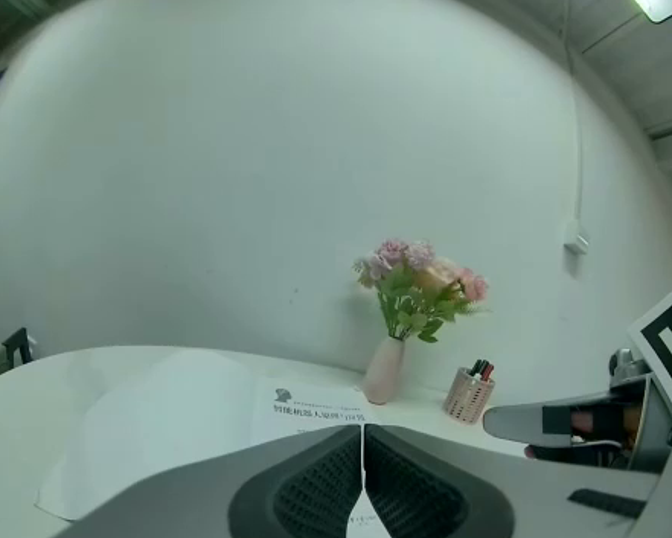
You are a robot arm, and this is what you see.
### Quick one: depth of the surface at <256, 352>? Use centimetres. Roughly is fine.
51 centimetres

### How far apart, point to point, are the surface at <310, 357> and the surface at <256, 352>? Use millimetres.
126 millimetres

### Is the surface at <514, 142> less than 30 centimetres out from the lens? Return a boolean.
false

